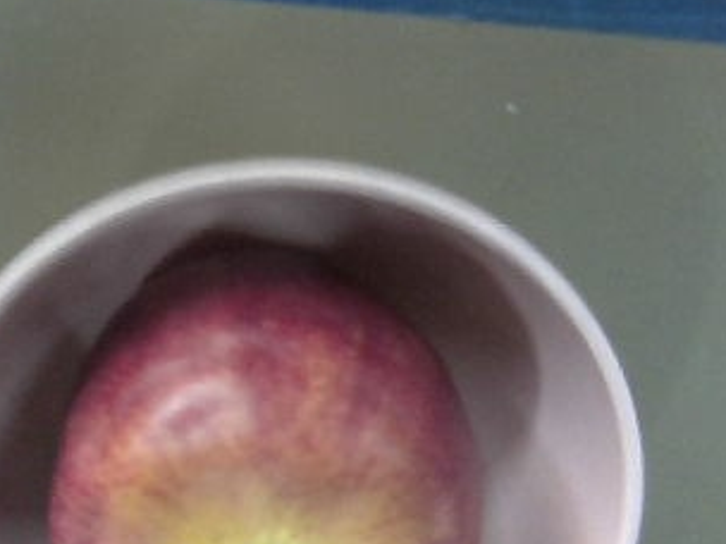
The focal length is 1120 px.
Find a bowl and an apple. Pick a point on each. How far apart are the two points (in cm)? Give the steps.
Bowl: pixel (526, 351), depth ≈ 20.9 cm
Apple: pixel (266, 502), depth ≈ 16.5 cm
Gap in the image plane ≈ 5.5 cm
Depth gap = 20.9 - 16.5 = 4.4 cm
Distance = √(gap in the image plane² + depth gap²) = √(5.5² + 4.4²) = 7.0 cm
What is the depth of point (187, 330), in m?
0.168
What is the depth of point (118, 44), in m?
0.211
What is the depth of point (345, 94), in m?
0.214
